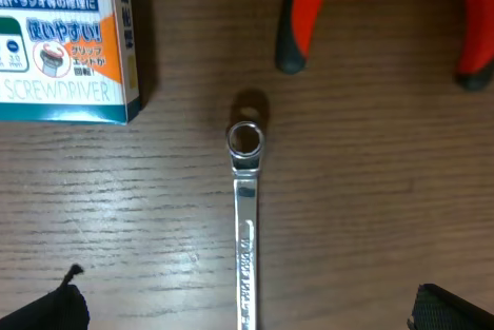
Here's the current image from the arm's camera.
Hit the box at (21, 59) sideways toward the farthest side edge of the frame. Which way is that, right or left?
(1) right
(2) left
Answer:
(1)
Pushing the box at (21, 59) rightward: does that bring it nearer the image centre?
(1) yes
(2) no
Answer:
(1)
